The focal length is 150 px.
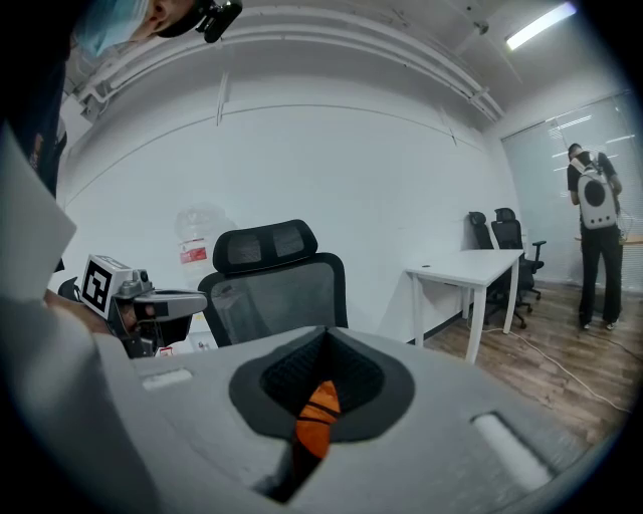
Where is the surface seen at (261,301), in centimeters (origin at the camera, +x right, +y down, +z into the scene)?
(-22.3, 17.5, 50.5)

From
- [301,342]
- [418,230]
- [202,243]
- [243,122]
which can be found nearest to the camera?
[301,342]

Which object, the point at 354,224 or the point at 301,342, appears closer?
the point at 301,342

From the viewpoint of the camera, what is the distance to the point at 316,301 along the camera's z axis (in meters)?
0.558

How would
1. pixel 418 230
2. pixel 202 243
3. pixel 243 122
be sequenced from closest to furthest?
pixel 202 243, pixel 243 122, pixel 418 230

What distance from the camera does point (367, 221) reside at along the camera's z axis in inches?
41.37

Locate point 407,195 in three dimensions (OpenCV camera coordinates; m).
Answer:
(0.692, -0.480, 1.138)

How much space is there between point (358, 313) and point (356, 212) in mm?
726

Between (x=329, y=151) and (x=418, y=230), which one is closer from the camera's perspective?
(x=329, y=151)

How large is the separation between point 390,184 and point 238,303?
4.139 feet

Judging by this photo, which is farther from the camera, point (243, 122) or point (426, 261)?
point (426, 261)

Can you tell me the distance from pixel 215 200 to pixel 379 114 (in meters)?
1.556

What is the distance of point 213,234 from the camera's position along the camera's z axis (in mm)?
656

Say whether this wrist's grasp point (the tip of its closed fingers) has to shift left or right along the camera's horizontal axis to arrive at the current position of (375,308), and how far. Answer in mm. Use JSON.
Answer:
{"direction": "right", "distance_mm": 389}

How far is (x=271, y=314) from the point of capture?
19.81 inches

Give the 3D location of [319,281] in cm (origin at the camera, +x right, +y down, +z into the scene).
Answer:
(-1.7, 11.1, 57.5)

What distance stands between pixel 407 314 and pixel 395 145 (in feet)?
4.901

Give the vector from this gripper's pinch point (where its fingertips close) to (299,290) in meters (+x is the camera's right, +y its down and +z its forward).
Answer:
(-0.084, 0.088, 0.442)

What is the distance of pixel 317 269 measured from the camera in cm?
57.9

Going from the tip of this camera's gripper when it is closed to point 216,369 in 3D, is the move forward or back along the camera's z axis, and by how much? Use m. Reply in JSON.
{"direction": "back", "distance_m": 0.063}

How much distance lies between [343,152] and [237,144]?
2.486ft

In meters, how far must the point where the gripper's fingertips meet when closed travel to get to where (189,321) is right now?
0.212

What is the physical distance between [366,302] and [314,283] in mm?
645

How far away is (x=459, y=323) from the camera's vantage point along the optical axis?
128.9 centimetres

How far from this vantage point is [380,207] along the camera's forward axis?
107.6 centimetres

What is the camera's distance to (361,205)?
1.040 meters

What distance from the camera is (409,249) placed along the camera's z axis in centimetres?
114.3
